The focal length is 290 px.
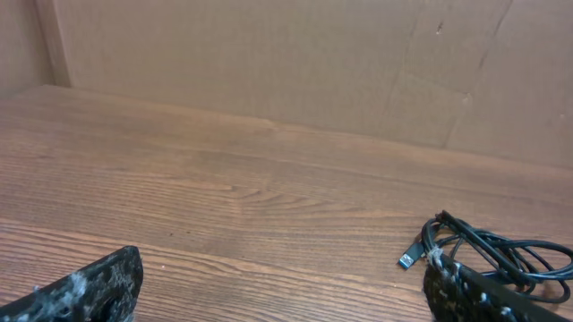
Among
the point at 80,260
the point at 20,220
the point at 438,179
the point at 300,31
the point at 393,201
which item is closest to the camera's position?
the point at 80,260

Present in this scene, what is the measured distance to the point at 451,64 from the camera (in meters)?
0.54

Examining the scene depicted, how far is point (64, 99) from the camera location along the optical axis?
568mm

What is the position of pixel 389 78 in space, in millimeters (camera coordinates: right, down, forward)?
(196, -161, 561)

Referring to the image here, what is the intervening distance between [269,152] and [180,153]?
0.467ft

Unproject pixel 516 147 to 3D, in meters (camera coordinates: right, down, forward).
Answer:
(0.483, -0.031, 0.608)

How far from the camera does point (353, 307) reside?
10.59 inches

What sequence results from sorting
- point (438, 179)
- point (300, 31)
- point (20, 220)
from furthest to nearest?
1. point (300, 31)
2. point (438, 179)
3. point (20, 220)

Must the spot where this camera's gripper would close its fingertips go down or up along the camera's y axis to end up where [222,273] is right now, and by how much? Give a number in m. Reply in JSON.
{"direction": "down", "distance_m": 0.075}

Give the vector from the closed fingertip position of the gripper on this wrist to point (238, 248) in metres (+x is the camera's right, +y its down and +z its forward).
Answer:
(-0.051, 0.059, 0.216)

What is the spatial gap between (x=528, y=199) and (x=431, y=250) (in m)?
0.29

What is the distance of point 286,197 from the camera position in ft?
1.30

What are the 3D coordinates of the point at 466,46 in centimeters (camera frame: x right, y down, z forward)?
(32.6, -21.0, 52.3)

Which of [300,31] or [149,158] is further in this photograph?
[300,31]

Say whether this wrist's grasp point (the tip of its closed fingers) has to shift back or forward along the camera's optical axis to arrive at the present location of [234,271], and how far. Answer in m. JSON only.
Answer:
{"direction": "forward", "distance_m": 0.190}

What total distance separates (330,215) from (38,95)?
614 mm

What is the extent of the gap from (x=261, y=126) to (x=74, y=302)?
20.68 inches

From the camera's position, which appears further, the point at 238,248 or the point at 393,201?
the point at 393,201

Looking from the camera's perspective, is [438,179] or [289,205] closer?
[289,205]

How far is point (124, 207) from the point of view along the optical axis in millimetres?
339

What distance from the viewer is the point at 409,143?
2.001ft

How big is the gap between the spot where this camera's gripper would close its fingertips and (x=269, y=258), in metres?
0.22

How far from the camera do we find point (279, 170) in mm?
453

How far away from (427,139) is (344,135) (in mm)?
181

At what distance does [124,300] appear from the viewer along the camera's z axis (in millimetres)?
86

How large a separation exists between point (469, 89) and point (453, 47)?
3.60 inches

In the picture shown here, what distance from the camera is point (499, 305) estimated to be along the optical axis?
0.06m
